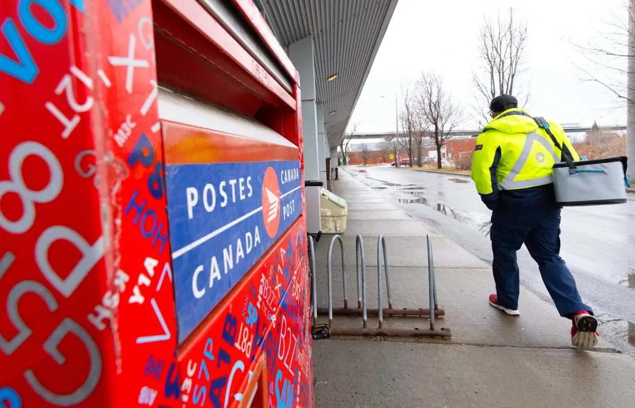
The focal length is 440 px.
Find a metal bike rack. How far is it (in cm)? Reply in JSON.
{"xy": [364, 297], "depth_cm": 272.4}
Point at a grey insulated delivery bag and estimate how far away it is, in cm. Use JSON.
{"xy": [587, 178], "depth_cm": 252.5}
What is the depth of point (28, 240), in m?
0.76
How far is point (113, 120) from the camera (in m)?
0.77
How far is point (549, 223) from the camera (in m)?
2.68
